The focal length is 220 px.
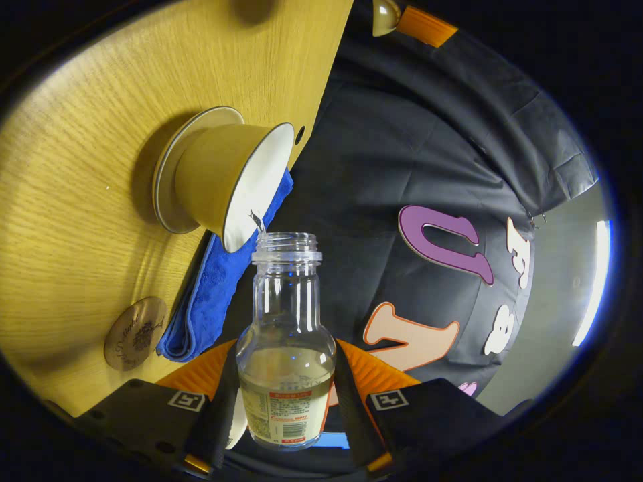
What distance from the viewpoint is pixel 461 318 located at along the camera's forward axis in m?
0.526

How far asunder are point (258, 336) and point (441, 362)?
2.204 ft

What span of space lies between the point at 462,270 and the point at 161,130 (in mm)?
565

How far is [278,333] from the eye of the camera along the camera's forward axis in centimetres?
9.6

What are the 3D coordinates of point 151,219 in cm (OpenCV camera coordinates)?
(-11.4, -1.8, 11.1)

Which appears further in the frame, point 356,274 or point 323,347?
point 356,274

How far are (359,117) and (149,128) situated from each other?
0.575 meters

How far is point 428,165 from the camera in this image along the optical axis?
52.6cm

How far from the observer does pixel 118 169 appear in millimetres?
63

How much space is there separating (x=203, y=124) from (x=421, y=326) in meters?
0.613

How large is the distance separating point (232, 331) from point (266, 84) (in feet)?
1.768

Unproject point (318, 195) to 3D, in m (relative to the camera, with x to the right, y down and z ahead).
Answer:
(-0.006, -0.137, 0.560)

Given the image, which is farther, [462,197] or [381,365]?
[462,197]

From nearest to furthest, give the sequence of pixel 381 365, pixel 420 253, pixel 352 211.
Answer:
pixel 381 365 < pixel 420 253 < pixel 352 211

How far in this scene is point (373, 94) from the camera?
475 mm

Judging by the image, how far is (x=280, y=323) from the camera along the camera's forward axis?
0.098m

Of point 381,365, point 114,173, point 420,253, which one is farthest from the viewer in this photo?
point 420,253

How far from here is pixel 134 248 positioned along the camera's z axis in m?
0.102

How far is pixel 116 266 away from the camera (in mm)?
87

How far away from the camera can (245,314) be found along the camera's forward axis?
45.2 centimetres

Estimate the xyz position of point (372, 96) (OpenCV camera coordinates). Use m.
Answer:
(0.169, -0.472, 0.478)

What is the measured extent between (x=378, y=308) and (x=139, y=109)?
1.806 feet

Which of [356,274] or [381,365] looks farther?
[356,274]
